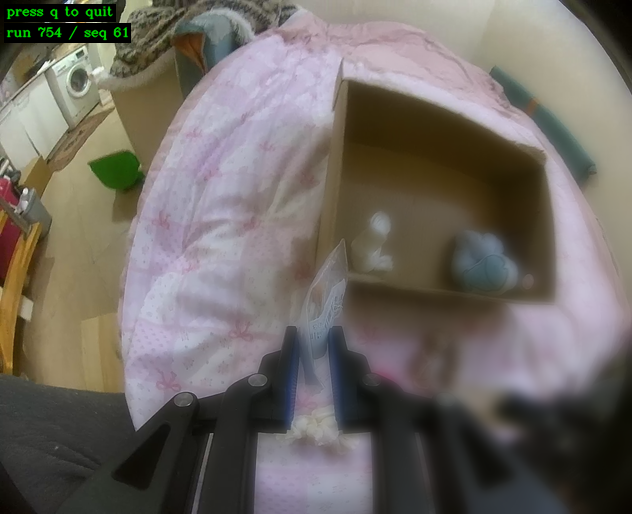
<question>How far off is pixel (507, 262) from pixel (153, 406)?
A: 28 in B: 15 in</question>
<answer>B</answer>
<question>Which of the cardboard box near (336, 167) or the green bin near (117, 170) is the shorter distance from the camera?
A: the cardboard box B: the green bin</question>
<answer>A</answer>
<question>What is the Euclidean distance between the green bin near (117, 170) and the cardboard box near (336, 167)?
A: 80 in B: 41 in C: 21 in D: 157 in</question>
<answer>B</answer>
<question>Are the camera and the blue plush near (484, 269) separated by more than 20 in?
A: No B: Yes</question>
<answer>A</answer>
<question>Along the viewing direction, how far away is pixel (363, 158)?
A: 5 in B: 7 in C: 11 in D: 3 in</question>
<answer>C</answer>
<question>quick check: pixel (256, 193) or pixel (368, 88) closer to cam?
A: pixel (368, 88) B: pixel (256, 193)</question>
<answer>A</answer>
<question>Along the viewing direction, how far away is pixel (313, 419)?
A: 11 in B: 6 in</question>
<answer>B</answer>
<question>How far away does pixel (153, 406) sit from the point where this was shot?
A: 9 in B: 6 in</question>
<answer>B</answer>
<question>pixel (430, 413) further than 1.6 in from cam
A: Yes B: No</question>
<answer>A</answer>
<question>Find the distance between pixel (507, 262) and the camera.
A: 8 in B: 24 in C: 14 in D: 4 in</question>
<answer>A</answer>
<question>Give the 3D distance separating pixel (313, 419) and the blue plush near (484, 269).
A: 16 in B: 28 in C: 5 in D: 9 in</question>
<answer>D</answer>
